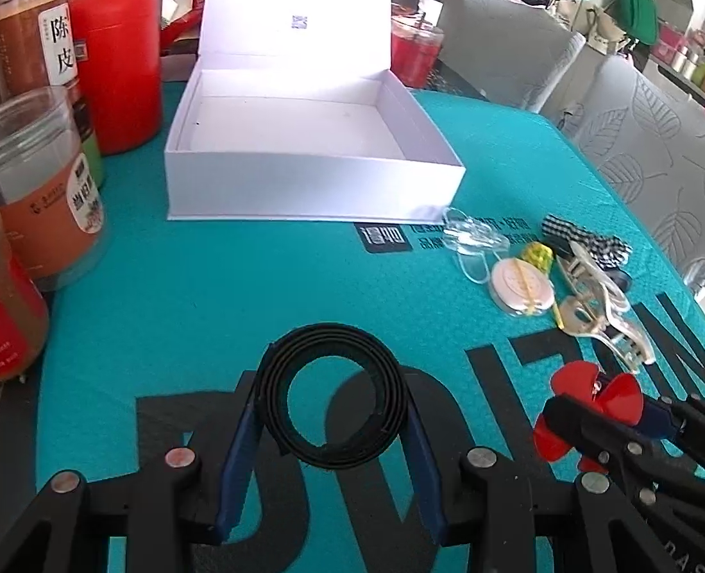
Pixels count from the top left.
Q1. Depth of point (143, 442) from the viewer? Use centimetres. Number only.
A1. 16.4

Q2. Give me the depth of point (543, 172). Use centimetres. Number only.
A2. 44.2

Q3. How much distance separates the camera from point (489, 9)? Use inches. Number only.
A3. 33.0

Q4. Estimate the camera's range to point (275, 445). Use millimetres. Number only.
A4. 180

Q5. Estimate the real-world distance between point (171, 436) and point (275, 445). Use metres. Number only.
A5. 0.052

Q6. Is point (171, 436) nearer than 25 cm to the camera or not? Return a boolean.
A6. true

